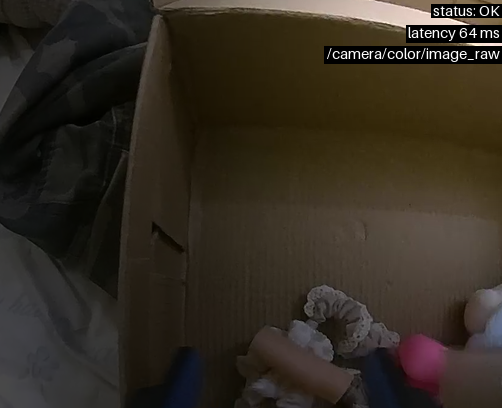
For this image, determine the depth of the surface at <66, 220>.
0.193 m
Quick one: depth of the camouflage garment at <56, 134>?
0.220 m
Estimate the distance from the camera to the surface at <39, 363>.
0.188 m
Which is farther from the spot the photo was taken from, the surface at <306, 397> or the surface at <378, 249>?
the surface at <378, 249>
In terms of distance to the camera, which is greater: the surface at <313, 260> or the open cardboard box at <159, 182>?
the surface at <313, 260>
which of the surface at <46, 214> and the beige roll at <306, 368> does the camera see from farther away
the surface at <46, 214>
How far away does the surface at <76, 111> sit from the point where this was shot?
0.223 m
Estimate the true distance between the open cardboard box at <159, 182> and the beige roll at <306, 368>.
0.107 m
